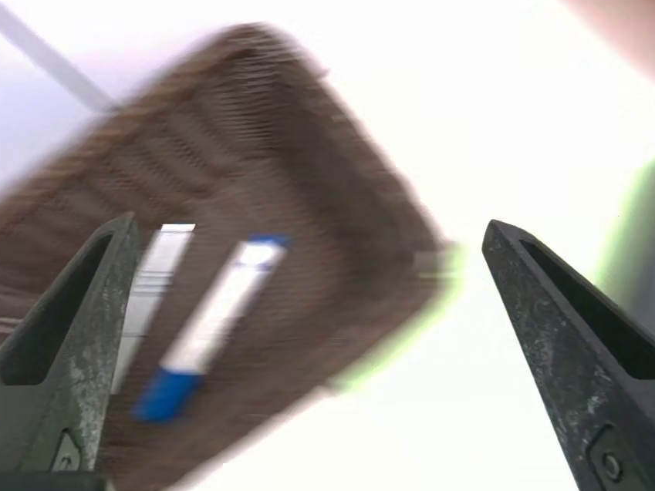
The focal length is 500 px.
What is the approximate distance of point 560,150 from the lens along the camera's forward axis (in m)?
0.351

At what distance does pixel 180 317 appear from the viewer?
1.146 ft

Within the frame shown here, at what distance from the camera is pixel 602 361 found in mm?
84

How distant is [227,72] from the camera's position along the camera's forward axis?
1.013 feet

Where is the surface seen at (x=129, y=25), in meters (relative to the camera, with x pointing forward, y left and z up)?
(0.429, 0.177, 0.198)

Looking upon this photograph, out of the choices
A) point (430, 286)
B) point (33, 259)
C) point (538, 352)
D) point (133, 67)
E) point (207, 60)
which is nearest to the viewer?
point (538, 352)

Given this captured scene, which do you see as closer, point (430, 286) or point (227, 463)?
point (430, 286)

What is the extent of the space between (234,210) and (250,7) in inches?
7.27

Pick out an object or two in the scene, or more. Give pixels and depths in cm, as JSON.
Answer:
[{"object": "blue cap", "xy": [170, 395], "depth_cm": 33.7}]

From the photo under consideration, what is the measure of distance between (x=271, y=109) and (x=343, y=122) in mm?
81

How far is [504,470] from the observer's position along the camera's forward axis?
0.307 metres

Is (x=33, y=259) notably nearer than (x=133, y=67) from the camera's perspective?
Yes

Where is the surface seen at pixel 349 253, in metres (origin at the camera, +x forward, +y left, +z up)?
(0.343, -0.014, -0.005)

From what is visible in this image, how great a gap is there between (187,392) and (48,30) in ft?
1.183

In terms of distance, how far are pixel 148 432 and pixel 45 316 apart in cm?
28.3

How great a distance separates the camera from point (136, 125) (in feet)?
0.964

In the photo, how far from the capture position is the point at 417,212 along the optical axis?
0.254 metres

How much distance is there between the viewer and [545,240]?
338 mm
